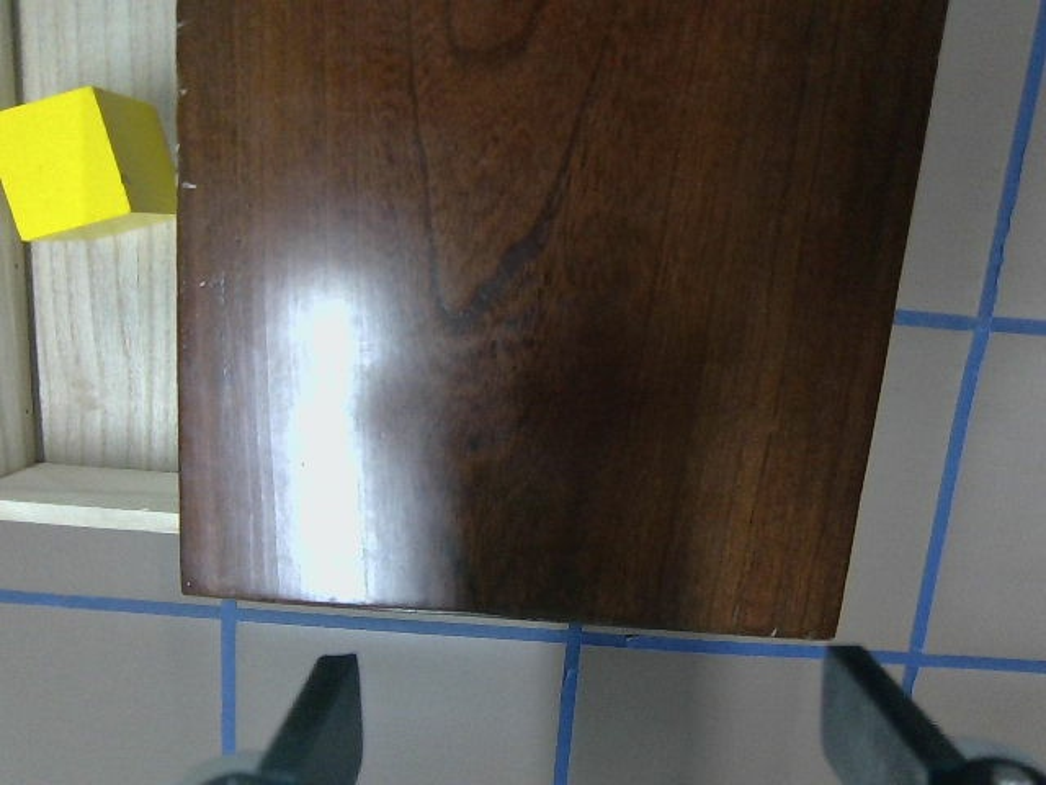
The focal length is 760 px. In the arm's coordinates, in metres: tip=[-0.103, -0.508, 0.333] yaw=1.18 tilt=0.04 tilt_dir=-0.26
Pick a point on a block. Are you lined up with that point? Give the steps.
Block: pixel (85, 159)
Going straight down, the gripper lands at: (560, 494)
Gap right in the image ~ -0.186 m
Gap up in the image ~ 0.133 m
Image right, in the arm's axes = (cos(yaw), sin(yaw)) = (cos(1.18), sin(1.18)) = (0.381, 0.925)
Image up, in the arm's axes = (-sin(yaw), cos(yaw)) = (-0.925, 0.381)
Move = gap right * image right + gap up * image up = -0.186 * (0.381, 0.925) + 0.133 * (-0.925, 0.381) = (-0.194, -0.121) m
New position = tip + move = (-0.103, -0.508) + (-0.194, -0.121) = (-0.297, -0.629) m
Distance to move = sqrt((-0.194)**2 + (-0.121)**2) = 0.229 m
Lined up (within 0.02 m)? 0.229 >= 0.02, so no
